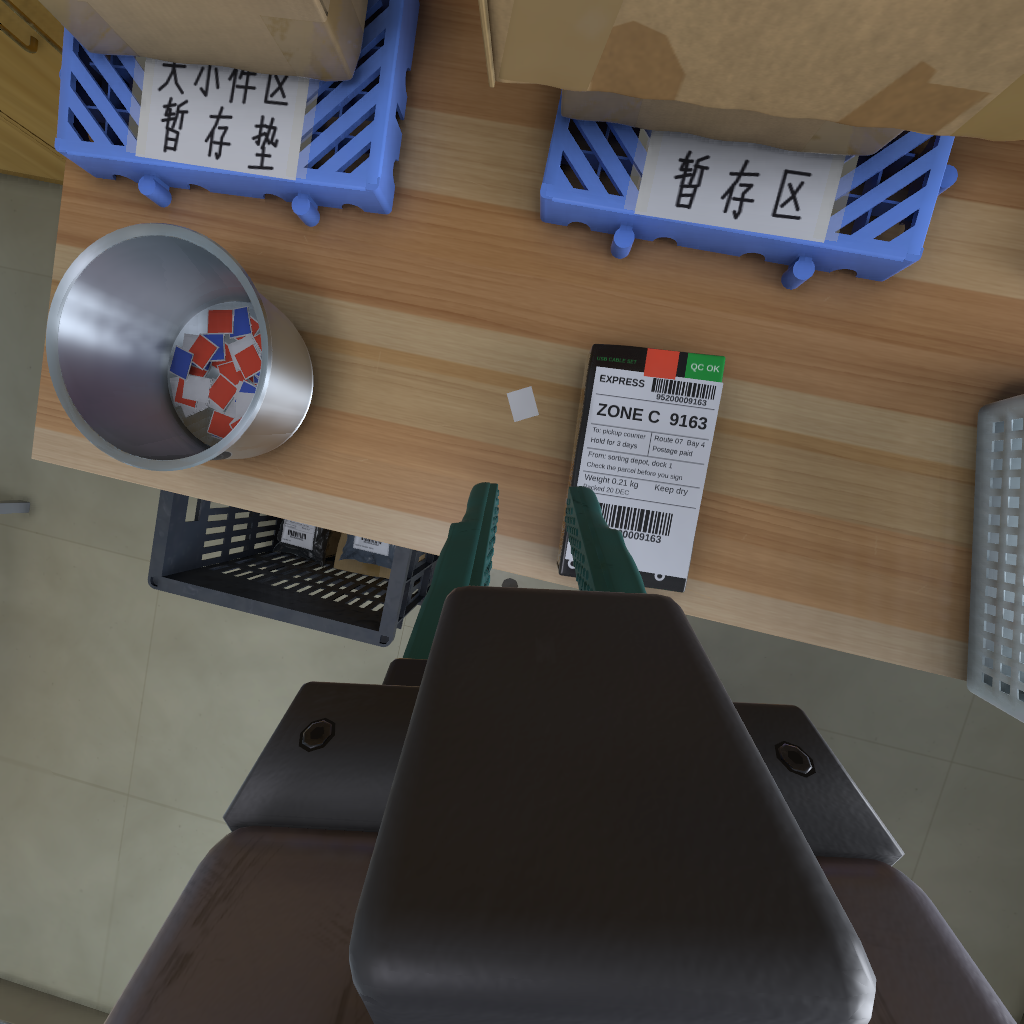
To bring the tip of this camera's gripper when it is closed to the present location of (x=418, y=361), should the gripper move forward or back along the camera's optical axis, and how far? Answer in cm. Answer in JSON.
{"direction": "forward", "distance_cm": 17.9}

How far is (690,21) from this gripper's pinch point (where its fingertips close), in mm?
241

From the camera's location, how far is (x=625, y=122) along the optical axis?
0.29 meters

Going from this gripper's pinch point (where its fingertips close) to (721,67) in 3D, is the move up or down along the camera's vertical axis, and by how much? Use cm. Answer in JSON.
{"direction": "up", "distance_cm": 22.5}

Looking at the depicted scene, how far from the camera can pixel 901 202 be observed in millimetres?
285

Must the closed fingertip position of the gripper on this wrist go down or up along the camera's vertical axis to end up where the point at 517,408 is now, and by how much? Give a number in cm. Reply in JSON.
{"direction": "up", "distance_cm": 8.9}

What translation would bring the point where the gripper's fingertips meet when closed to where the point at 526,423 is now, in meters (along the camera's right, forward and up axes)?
(0.004, 0.176, 0.076)

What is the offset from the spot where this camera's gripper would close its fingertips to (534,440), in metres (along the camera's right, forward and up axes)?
(0.011, 0.176, 0.061)

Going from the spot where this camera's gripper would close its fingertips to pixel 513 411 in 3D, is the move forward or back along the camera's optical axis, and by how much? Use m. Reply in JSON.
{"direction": "forward", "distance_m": 0.176}

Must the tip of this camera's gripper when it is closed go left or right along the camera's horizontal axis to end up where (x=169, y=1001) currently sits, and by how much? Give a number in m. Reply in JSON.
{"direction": "left", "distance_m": 0.038}

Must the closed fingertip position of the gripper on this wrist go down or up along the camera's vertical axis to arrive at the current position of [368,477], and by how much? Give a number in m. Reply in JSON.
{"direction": "up", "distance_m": 0.028}

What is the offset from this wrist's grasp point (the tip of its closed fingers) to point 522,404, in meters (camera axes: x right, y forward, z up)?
(0.000, 0.174, 0.093)

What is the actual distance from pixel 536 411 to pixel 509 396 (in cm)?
2.8

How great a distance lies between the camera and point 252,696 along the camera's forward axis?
1205 millimetres

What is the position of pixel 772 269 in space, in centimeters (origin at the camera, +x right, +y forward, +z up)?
(22.1, 32.0, 20.5)

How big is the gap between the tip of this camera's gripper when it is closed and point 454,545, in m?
0.06

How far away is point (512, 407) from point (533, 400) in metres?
0.02

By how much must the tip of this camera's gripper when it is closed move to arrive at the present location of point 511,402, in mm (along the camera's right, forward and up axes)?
(-10, 175, 95)

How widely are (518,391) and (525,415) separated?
22 mm

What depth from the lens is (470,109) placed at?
0.33m
